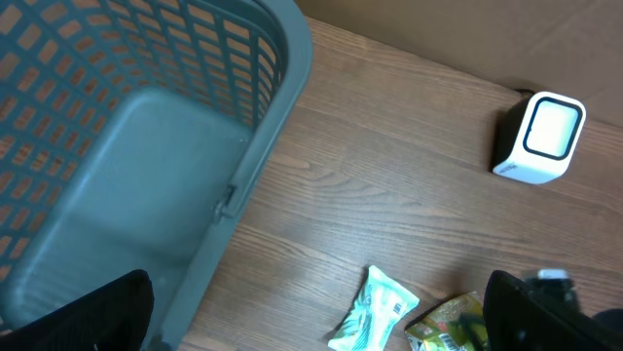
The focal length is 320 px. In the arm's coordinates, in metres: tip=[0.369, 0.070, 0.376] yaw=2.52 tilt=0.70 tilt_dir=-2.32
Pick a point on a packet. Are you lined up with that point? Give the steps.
Packet: at (385, 301)
Spot straight below the gripper: (283, 260)
Error right in the image ≈ 0.143 m
Error up in the image ≈ -0.054 m
Image right, in the arm's axes = (cos(yaw), sin(yaw)) = (cos(2.52), sin(2.52)) = (-0.813, 0.582)
Image up, in the arm's axes = (-sin(yaw), cos(yaw)) = (-0.582, -0.813)
Move = error right · image right + error up · image up = 0.143 · (-0.813, 0.582) + (-0.054) · (-0.582, -0.813) = (-0.085, 0.127) m
New position = tip + move = (0.369, 0.070) + (-0.085, 0.127) = (0.284, 0.197) m
Length of the move = √((-0.085)² + 0.127²) = 0.153 m
Lined up (within 0.02 m)? 0.153 ≥ 0.02, so no
